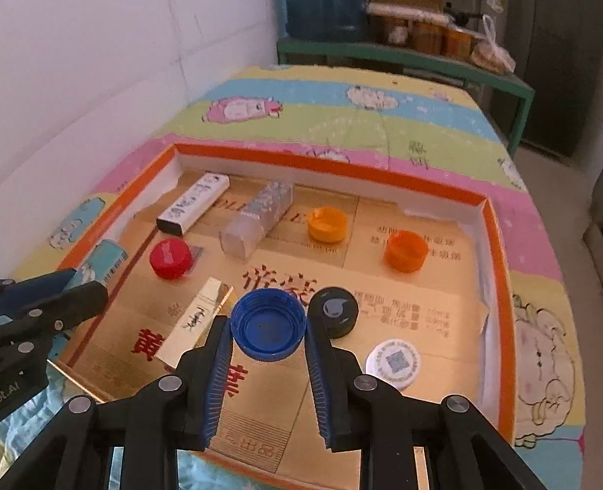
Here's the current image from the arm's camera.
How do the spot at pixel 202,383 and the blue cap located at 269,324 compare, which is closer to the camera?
spot at pixel 202,383
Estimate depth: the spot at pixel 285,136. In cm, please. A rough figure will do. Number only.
35
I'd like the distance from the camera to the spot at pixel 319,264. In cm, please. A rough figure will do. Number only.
21
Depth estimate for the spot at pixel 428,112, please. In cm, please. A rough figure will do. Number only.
42
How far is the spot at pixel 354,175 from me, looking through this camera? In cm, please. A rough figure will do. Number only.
25
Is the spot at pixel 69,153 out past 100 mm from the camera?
Yes.
